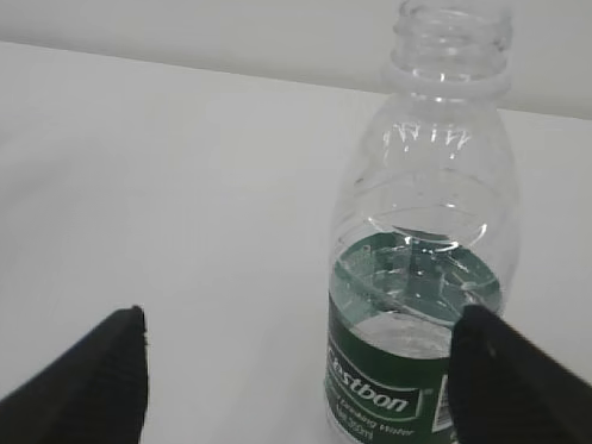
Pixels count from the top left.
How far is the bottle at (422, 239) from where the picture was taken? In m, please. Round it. Depth: 0.17 m.
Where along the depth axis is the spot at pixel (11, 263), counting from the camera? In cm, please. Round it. Looks like 34 cm.
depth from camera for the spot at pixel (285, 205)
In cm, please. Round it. I'd estimate 38 cm.
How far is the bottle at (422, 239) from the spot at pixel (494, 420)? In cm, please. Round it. My estimate is 7 cm.
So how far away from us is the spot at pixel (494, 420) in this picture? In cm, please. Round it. I'd say 10 cm.
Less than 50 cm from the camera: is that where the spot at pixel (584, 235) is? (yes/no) yes
